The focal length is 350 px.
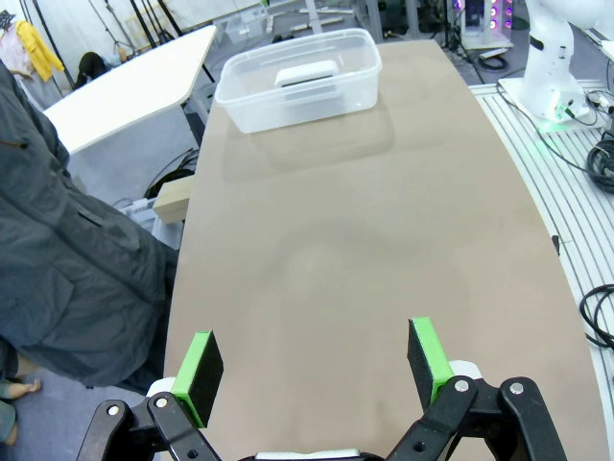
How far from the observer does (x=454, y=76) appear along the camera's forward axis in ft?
2.236

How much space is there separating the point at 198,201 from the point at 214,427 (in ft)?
1.331

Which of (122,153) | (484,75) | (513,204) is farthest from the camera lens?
(122,153)

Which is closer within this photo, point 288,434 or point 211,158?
point 288,434

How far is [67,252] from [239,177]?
341mm

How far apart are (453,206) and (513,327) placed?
0.684 ft

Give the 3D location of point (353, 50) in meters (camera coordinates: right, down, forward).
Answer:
(0.100, -0.424, 0.716)

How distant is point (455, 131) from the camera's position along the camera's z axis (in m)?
0.591

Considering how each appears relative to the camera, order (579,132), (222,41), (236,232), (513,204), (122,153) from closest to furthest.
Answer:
(513,204) → (236,232) → (579,132) → (122,153) → (222,41)

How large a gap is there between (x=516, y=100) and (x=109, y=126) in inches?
47.18

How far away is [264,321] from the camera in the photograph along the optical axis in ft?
1.566

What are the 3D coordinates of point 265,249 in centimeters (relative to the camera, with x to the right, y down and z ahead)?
(-6.9, 2.0, 54.3)

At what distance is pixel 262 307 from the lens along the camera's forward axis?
0.490 meters

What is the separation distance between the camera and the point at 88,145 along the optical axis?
0.941 metres

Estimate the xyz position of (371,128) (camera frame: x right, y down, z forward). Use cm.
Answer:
(11.9, -20.7, 63.9)

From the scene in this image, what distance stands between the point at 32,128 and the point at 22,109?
0.131ft

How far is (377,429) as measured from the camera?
366mm

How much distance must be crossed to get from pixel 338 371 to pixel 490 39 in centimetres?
285.4

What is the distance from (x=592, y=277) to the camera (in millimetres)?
504

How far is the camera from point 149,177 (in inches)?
89.26

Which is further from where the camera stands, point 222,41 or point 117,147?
point 222,41

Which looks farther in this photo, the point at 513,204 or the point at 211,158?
the point at 211,158

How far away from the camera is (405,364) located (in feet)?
1.317
